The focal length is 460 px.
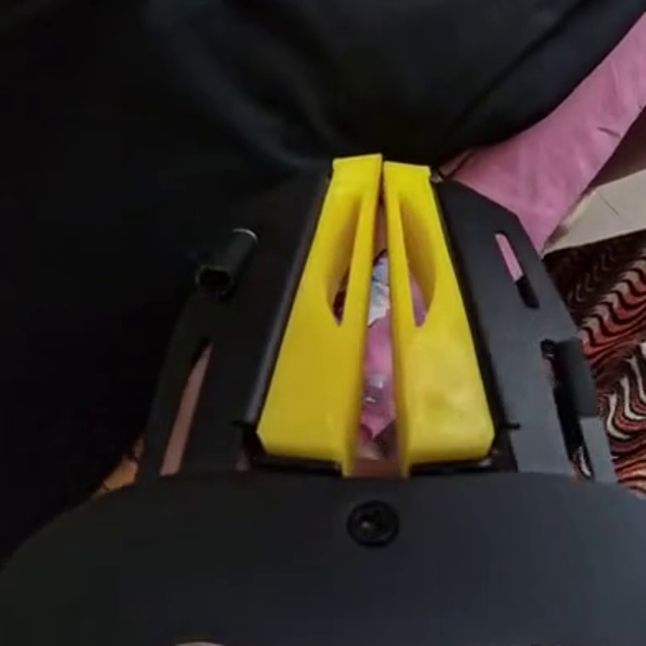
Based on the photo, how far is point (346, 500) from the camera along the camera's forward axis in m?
0.059

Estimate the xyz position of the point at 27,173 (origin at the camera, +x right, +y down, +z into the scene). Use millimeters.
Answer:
(-139, -57, 186)

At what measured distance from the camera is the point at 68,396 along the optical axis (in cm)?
19.1

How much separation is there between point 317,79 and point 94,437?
183 mm

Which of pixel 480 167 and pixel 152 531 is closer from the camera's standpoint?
pixel 152 531

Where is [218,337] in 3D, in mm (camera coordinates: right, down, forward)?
(-18, 3, 82)

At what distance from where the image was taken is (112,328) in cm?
18.8

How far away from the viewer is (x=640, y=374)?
252 mm

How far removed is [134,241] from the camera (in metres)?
0.187

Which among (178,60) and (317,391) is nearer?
(317,391)

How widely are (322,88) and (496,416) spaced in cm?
16.1

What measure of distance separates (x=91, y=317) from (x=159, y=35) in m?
0.131

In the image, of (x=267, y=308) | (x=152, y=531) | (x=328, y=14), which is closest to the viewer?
(x=152, y=531)

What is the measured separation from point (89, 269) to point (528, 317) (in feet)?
0.571

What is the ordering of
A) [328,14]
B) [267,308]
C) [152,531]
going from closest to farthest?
[152,531], [267,308], [328,14]

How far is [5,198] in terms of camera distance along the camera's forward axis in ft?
0.612

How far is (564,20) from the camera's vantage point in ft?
0.569

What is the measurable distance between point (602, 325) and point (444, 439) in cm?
32.8

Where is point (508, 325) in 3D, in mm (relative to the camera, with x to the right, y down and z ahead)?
(32, 2, 79)

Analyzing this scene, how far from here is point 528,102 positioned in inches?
7.13

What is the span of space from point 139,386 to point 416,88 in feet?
0.566

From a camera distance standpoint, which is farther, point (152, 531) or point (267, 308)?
point (267, 308)

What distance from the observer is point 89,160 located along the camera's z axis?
186 mm
